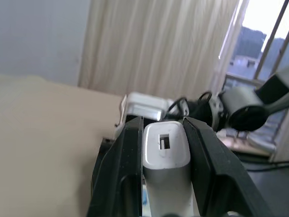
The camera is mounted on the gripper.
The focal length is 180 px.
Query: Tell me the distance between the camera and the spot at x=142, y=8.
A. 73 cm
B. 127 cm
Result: B. 127 cm
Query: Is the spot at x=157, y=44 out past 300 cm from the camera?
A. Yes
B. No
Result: B. No
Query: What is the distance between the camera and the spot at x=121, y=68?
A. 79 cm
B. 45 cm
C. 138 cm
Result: C. 138 cm
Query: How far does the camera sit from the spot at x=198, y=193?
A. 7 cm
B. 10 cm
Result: A. 7 cm
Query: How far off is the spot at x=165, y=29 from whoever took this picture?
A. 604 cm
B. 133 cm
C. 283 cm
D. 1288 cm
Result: B. 133 cm
